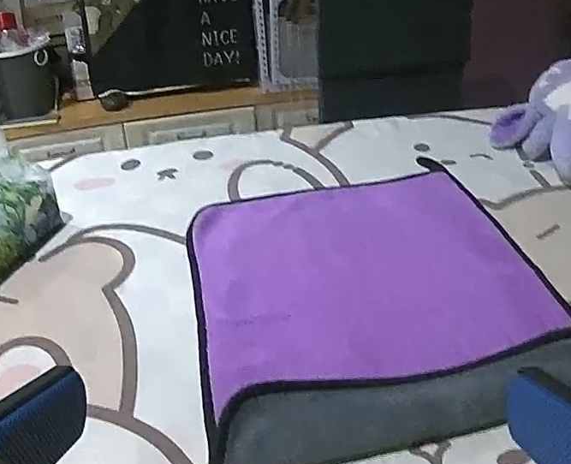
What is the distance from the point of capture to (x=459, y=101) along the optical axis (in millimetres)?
1535

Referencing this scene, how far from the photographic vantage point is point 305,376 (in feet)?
1.46

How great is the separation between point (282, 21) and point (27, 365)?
1926mm

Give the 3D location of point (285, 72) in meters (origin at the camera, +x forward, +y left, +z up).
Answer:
(2.294, 0.001, 0.583)

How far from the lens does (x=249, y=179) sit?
0.71 meters

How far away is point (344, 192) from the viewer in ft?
2.17

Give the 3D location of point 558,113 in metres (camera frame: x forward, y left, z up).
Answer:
(0.714, -0.329, 0.142)

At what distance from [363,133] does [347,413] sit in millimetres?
473

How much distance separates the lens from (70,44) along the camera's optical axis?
2284 millimetres

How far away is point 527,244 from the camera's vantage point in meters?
0.57

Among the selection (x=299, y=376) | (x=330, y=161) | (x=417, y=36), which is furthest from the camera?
(x=417, y=36)

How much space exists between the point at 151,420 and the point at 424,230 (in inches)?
12.34

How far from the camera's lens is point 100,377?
45.6 centimetres

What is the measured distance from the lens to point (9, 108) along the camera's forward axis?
7.280ft

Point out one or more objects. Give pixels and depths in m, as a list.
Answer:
- purple towel (367, 284): 0.532 m
- dark chair (393, 36): 1.394 m
- rabbit-print table (127, 301): 0.532 m

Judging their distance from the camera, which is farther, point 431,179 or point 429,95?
point 429,95

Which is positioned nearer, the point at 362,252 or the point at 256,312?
the point at 256,312

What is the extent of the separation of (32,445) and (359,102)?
1409mm
